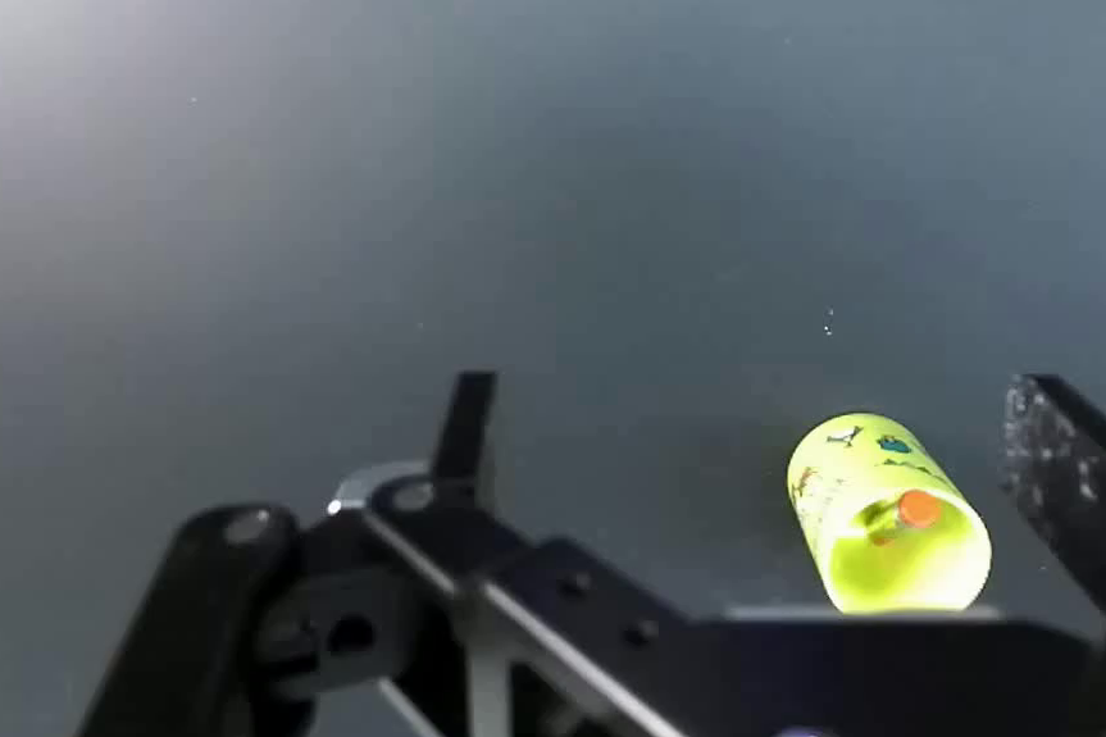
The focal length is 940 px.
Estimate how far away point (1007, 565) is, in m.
0.603
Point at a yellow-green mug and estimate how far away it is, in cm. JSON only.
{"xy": [881, 563], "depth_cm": 54.9}
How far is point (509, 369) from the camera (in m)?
0.564
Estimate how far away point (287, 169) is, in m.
0.528
